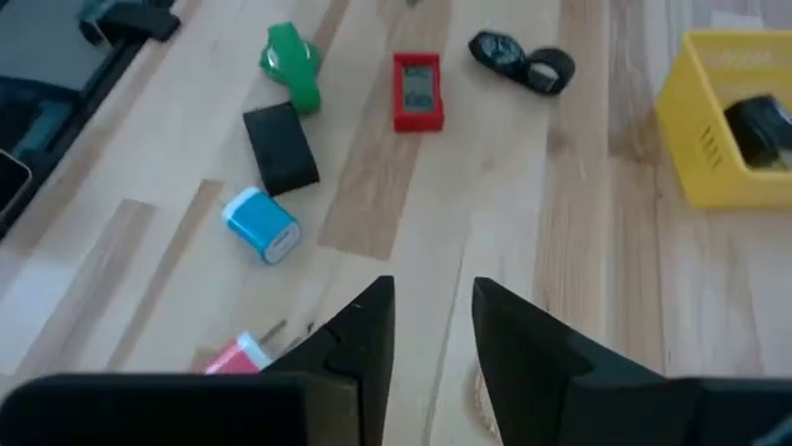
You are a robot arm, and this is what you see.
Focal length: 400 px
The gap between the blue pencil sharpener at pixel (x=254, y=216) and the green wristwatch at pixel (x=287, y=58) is 0.075 m.
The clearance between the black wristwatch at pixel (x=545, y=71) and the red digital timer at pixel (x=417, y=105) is 0.028 m.
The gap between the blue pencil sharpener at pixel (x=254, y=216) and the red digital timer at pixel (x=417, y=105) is 0.097 m.
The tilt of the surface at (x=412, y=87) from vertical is 87 degrees.
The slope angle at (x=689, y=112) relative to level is 75 degrees.
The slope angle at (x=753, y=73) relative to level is 80 degrees.
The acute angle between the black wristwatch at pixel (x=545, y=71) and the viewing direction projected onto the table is 56 degrees.
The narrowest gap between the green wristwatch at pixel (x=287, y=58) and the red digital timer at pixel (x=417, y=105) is 0.049 m.
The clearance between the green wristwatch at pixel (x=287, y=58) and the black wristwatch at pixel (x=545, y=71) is 0.115 m.
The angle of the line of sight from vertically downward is 26 degrees.
